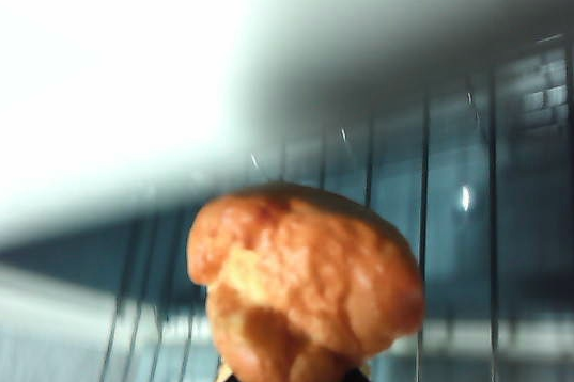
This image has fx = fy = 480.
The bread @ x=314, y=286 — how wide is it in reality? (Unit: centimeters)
4.2 cm.
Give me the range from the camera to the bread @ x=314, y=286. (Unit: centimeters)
8.6 cm.
